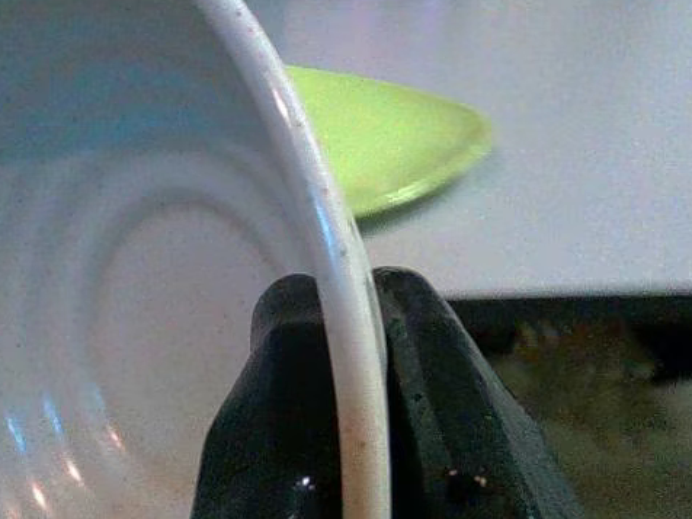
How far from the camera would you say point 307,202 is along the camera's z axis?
0.058 m

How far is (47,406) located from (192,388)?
0.044m

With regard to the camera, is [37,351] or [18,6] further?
[37,351]

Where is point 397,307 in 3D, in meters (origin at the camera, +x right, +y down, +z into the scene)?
(0.006, 0.006, 0.075)

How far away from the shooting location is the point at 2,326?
140mm

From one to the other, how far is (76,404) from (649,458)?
1095 millimetres

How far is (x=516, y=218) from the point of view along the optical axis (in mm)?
262

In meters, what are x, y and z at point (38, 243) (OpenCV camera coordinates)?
(-0.073, -0.004, 0.135)

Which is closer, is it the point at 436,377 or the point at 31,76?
the point at 436,377

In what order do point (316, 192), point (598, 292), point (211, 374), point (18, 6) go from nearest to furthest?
1. point (316, 192)
2. point (18, 6)
3. point (211, 374)
4. point (598, 292)

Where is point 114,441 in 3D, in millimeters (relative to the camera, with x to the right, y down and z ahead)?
(-55, 43, 136)

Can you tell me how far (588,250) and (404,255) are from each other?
0.073 meters

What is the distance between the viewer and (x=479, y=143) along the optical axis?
301mm

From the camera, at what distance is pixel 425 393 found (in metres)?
0.062

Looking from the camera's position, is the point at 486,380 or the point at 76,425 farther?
the point at 76,425

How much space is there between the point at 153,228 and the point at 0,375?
0.192 ft

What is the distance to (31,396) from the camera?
0.141 metres

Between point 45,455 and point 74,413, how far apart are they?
0.042 ft

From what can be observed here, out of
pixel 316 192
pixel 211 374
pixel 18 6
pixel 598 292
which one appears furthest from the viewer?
pixel 598 292

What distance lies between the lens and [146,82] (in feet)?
0.347

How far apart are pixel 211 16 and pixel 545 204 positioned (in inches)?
9.27

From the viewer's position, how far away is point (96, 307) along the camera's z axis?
0.449 feet

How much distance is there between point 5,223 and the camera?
134 mm
